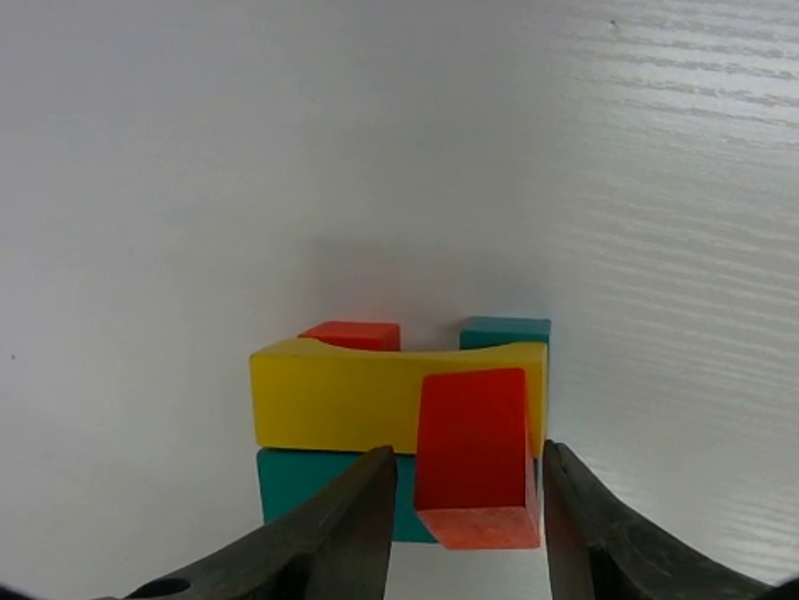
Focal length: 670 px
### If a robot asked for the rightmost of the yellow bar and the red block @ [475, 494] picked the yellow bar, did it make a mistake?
yes

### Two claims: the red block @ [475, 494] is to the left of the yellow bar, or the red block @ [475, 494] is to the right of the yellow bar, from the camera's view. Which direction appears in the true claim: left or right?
right

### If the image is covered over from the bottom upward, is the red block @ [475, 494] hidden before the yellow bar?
yes

